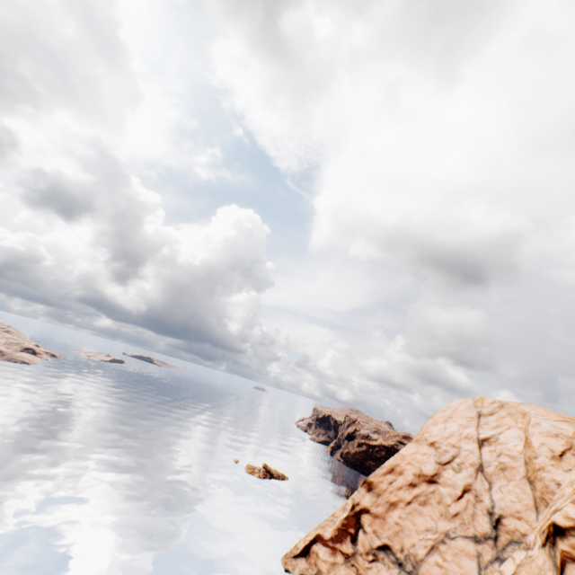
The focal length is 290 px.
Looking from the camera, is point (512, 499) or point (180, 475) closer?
point (512, 499)

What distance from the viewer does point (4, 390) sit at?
7288 cm

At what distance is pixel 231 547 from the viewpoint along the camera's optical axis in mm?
37562

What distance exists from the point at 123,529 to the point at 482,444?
46238mm

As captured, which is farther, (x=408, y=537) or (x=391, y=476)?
(x=391, y=476)

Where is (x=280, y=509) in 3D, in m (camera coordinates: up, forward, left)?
(-40.15, 51.91, 1.22)

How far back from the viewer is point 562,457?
2703 centimetres

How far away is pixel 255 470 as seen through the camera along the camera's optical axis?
6606 cm

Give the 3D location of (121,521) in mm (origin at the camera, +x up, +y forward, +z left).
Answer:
(-29662, 36438, 21008)

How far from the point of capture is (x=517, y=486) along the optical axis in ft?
97.9

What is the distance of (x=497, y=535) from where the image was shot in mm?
28891

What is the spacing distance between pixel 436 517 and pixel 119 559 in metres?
36.3

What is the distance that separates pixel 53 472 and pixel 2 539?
1595 centimetres

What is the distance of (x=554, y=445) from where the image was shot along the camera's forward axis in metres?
28.3

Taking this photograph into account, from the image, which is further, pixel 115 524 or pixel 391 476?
pixel 391 476

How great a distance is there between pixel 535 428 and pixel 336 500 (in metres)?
48.7

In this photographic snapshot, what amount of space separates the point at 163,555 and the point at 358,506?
26862mm

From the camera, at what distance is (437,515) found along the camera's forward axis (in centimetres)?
3506

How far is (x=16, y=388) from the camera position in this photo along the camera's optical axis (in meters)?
76.9

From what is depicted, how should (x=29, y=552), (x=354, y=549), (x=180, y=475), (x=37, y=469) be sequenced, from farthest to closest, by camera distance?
(x=180, y=475)
(x=37, y=469)
(x=354, y=549)
(x=29, y=552)

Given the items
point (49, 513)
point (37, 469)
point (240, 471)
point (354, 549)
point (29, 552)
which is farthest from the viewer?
point (240, 471)

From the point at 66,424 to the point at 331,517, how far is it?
191 feet

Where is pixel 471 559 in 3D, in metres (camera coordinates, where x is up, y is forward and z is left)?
(-27.52, 29.11, -18.60)
